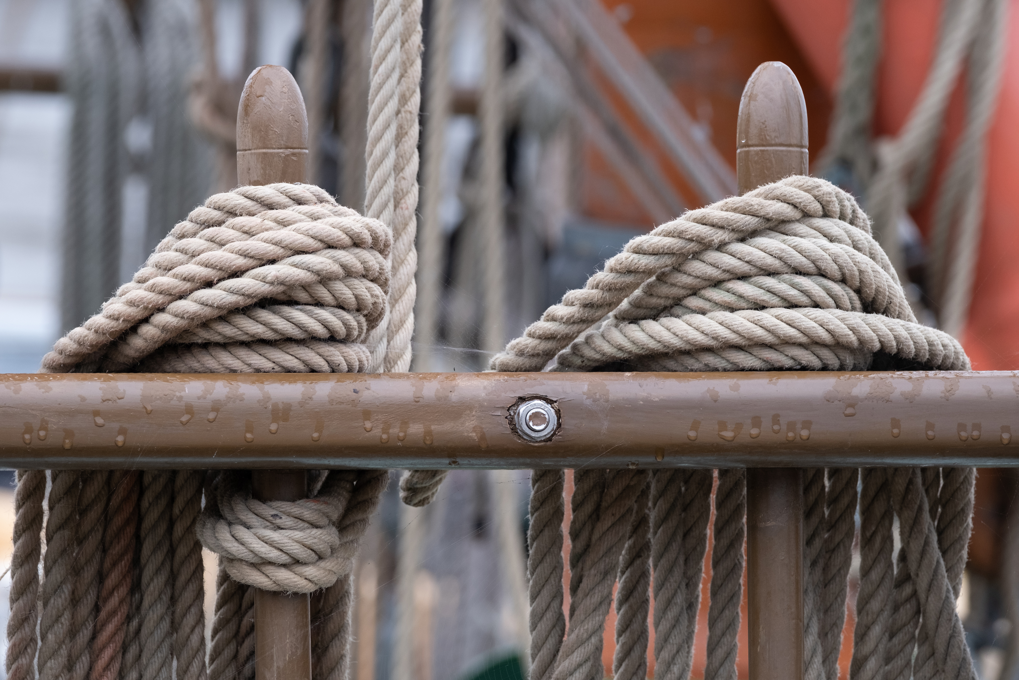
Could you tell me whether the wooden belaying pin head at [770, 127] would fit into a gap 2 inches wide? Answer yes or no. Yes
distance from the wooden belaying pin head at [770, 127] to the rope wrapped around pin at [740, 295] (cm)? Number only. 9.1
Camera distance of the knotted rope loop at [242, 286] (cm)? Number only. 76.6
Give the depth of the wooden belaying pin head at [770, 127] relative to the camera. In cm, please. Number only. 79.1
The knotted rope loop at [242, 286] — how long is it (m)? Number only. 0.190
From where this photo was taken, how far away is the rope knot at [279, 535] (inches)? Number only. 30.7
